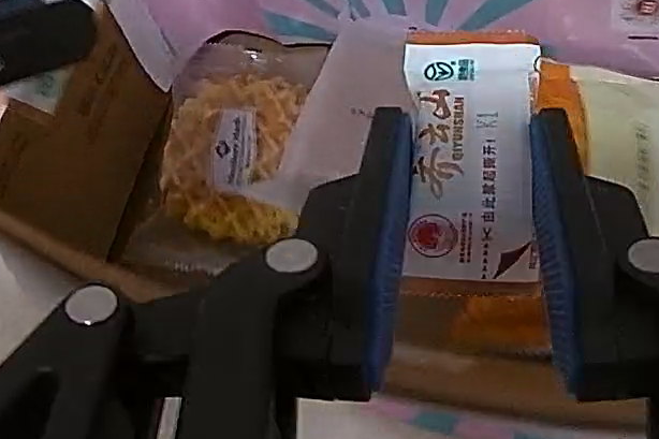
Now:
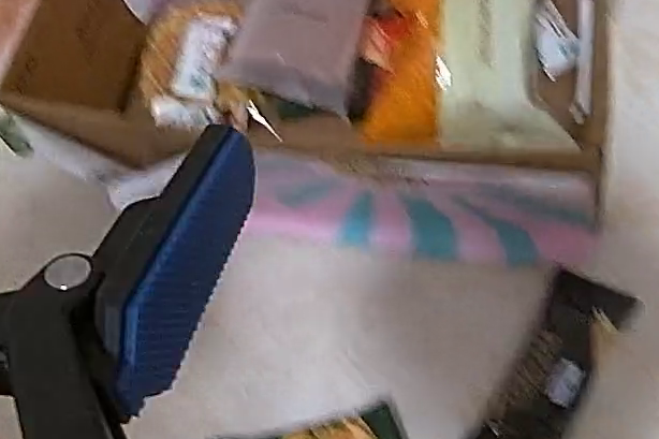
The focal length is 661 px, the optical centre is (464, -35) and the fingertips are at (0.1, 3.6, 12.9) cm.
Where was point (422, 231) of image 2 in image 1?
[522, 419]
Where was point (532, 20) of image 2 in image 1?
out of view
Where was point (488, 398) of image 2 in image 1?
out of view
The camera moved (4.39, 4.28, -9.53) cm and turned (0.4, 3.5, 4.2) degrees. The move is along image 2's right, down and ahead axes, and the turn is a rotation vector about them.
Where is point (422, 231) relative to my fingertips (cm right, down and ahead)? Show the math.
In image 1: (522, 419)
Lens distortion: too large to triangulate
Estimated depth ≈ 29.2 cm
Right of the camera ≈ -2.0 cm
Down from the camera ≈ 12.5 cm
From the fingertips = (right, down, depth) − fingertips = (-2.0, 12.5, 29.2) − (0.1, 3.6, 12.9) = (-2.1, 8.9, 16.3) cm
Between the fingers? no
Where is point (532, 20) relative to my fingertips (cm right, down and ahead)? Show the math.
In image 1: out of view, so can't triangulate
Estimated depth ≈ 32.0 cm
Right of the camera = (x − centre x) × depth ÷ focal length = (532 − 464) × 32.0 ÷ 661 = 3.3 cm
Down from the camera = (y − centre y) × depth ÷ focal length = (20 − (-35)) × 32.0 ÷ 661 = 2.7 cm
From the fingertips = (right, down, depth) − fingertips = (3.3, 2.7, 32.0) − (0.1, 3.6, 12.9) = (3.2, -0.9, 19.1) cm
Between the fingers? no
